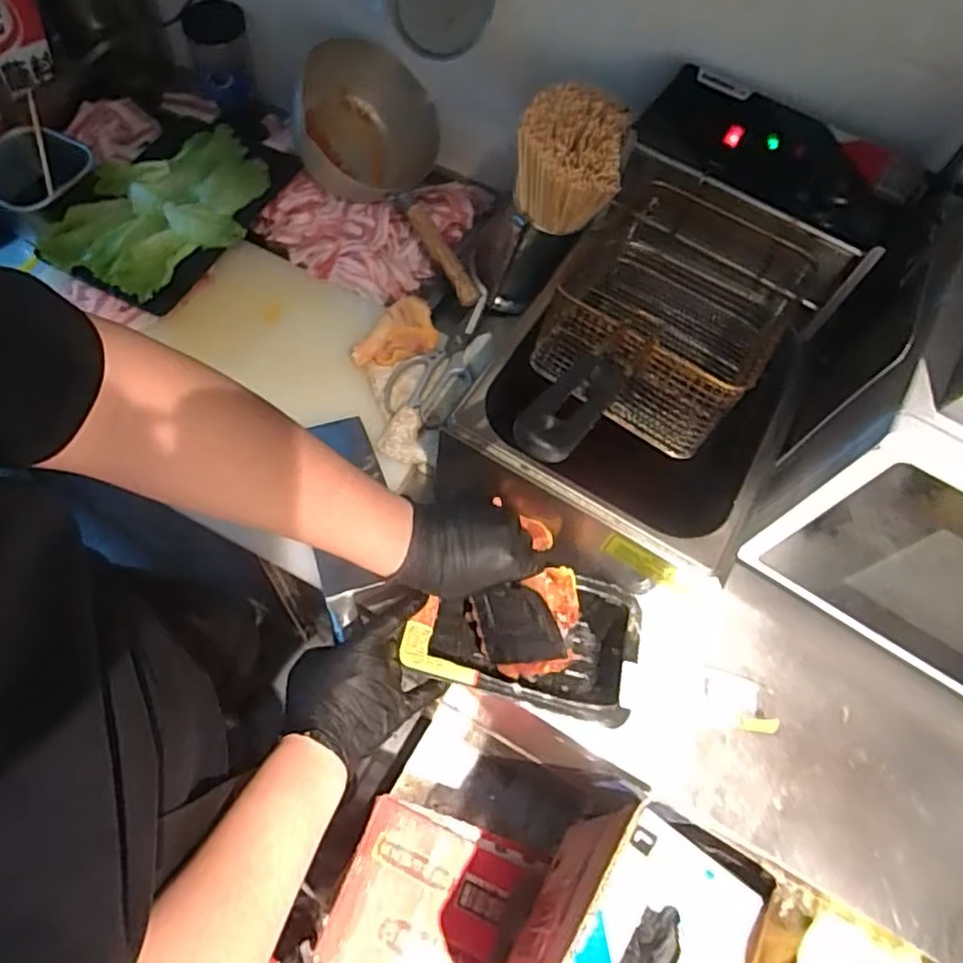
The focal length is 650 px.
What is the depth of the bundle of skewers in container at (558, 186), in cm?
74.4
